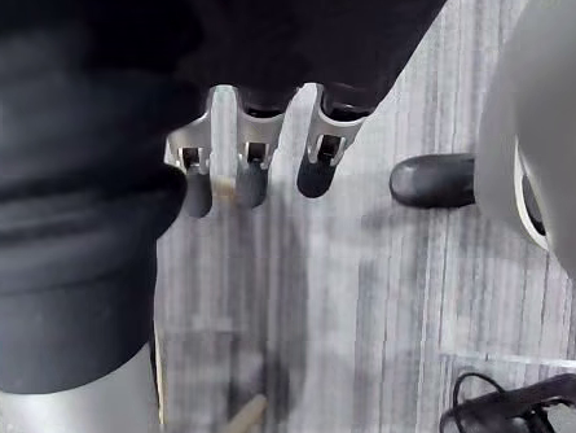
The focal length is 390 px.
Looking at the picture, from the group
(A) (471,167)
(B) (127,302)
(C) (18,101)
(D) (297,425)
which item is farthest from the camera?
(D) (297,425)

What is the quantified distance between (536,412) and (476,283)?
17.6cm

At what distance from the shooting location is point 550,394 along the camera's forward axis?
54.3 cm

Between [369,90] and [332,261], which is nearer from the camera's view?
[369,90]

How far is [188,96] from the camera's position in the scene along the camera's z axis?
0.056 meters

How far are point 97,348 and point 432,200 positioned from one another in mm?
556

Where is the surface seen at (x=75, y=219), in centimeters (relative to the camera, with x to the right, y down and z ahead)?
(-2.7, 0.0, 4.7)

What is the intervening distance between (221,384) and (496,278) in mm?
458

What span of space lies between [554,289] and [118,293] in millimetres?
641

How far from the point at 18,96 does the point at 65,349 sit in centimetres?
3.6

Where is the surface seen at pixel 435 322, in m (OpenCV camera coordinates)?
(0.213, 0.155, 0.595)

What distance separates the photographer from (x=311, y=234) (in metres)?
0.632

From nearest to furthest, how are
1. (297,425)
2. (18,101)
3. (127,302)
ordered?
1. (18,101)
2. (127,302)
3. (297,425)

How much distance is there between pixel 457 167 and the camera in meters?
0.553

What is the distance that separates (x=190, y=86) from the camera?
5.7 cm

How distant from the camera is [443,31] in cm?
59.4

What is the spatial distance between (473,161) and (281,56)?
0.541 m

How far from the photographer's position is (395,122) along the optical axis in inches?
23.89

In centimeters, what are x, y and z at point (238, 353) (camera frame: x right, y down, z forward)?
(-8.5, 23.5, 65.4)

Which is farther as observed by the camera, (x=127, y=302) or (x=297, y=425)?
(x=297, y=425)

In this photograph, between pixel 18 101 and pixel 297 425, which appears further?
pixel 297 425

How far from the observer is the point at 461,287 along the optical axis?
58.8 cm

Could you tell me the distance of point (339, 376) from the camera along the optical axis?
61.9 centimetres
